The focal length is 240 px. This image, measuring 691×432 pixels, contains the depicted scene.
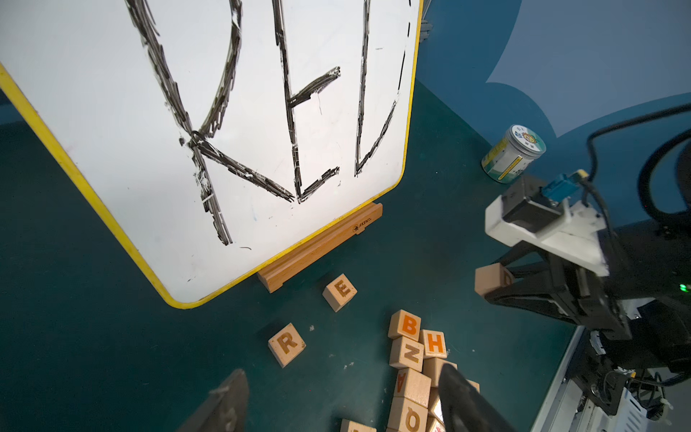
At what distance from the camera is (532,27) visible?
0.471m

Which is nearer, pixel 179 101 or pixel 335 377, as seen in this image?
pixel 179 101

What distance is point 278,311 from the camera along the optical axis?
29.4cm

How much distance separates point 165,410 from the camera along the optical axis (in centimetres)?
22.8

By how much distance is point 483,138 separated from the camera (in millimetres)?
606

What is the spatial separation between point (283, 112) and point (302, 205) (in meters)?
0.091

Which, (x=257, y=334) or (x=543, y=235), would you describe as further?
(x=257, y=334)

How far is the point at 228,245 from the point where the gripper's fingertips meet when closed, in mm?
172

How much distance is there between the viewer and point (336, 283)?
0.300 metres

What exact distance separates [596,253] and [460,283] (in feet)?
0.652

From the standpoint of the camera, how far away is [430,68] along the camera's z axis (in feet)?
2.049

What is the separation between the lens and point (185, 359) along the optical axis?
0.821 feet

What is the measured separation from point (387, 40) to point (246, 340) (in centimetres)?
33.7

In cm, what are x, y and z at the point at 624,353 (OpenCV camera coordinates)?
(42.2, 17.2, 35.7)

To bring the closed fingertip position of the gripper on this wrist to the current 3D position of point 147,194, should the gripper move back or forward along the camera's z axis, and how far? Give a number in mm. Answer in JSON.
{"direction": "forward", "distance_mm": 75}

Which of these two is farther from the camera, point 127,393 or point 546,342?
point 546,342

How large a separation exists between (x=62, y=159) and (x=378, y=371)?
32.3 cm

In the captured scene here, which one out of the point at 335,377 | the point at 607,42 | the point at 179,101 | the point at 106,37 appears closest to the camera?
the point at 106,37

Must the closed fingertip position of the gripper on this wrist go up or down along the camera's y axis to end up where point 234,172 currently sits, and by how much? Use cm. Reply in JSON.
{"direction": "up", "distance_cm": 9.5}

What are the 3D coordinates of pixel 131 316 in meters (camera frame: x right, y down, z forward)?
(-0.222, 0.087, 0.256)

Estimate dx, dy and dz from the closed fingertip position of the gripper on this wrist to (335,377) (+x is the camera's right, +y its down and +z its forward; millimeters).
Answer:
(-7, 108, 181)

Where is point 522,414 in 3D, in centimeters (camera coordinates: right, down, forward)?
(23.4, 22.4, 31.1)

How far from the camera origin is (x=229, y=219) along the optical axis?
0.713 feet

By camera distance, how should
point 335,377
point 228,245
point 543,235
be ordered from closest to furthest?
point 543,235
point 228,245
point 335,377

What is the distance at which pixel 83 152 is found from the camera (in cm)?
14.1

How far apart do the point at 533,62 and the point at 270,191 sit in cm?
59.7

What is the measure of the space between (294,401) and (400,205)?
310mm
